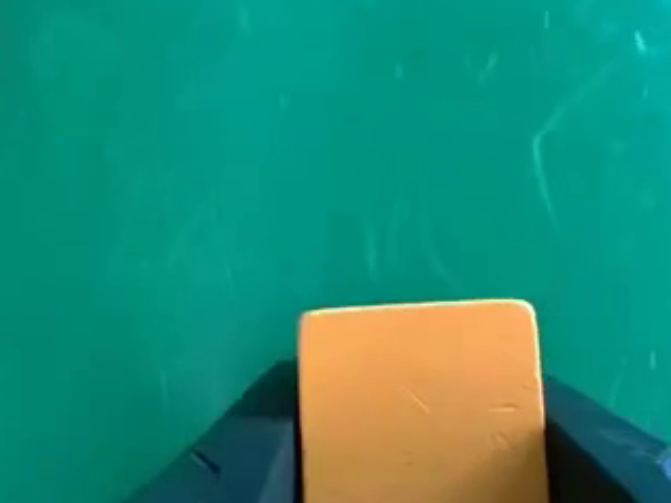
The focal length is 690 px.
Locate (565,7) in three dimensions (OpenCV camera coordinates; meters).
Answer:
(0.055, -0.058, 0.165)

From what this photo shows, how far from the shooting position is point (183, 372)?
5.82 inches

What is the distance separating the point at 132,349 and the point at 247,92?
6.3 centimetres

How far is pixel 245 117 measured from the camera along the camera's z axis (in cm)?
15.8

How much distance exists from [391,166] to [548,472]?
0.287 feet

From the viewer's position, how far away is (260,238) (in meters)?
0.15

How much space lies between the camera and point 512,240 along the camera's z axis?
0.15 m

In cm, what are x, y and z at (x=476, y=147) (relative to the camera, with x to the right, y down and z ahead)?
(3.2, -2.4, 15.8)

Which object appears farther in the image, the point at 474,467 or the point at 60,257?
the point at 60,257

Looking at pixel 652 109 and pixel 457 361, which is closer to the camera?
pixel 457 361

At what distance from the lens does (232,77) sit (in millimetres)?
160

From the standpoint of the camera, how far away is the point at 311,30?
6.41 inches

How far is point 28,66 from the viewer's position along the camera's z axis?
0.16m

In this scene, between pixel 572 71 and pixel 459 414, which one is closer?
pixel 459 414

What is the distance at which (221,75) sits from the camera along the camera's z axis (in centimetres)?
16.0

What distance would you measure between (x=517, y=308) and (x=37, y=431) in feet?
0.36

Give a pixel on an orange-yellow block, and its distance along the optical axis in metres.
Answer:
(421, 417), 0.084 metres

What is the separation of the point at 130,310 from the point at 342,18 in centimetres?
8.3
